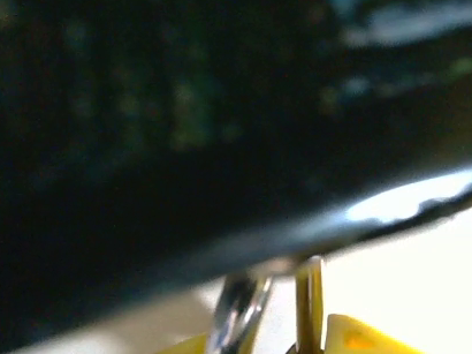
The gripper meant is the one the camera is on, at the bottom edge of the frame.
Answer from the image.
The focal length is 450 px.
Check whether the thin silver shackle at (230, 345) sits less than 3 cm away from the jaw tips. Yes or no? Yes
